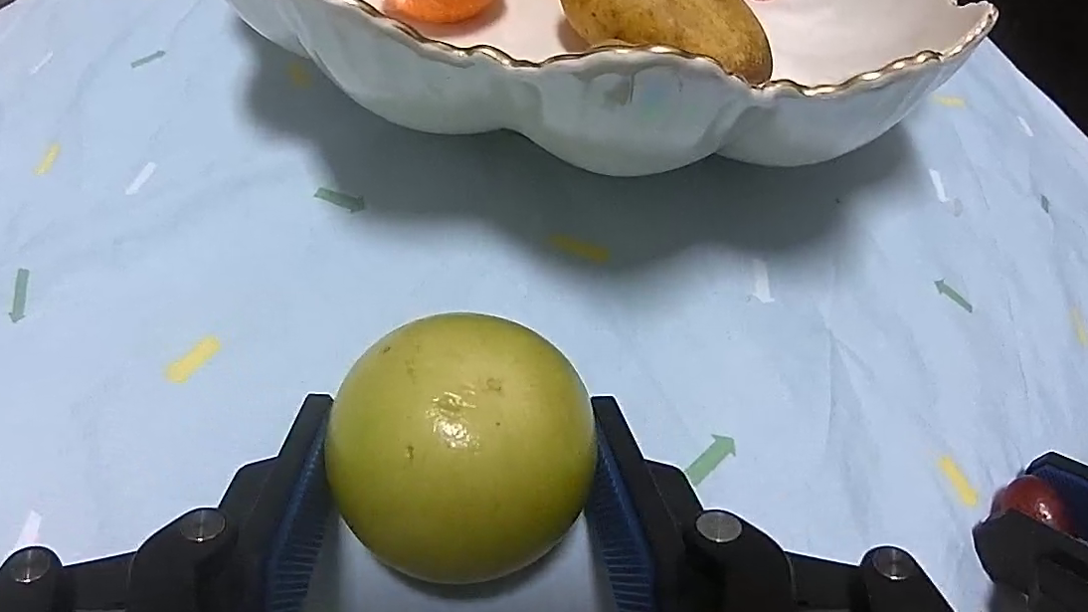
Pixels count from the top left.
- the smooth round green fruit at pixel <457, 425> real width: 4.4 cm
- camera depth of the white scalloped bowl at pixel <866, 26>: 18.4 cm
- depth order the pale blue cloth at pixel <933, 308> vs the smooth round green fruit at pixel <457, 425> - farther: The pale blue cloth
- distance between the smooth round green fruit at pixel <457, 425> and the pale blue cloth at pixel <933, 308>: 14.7 cm
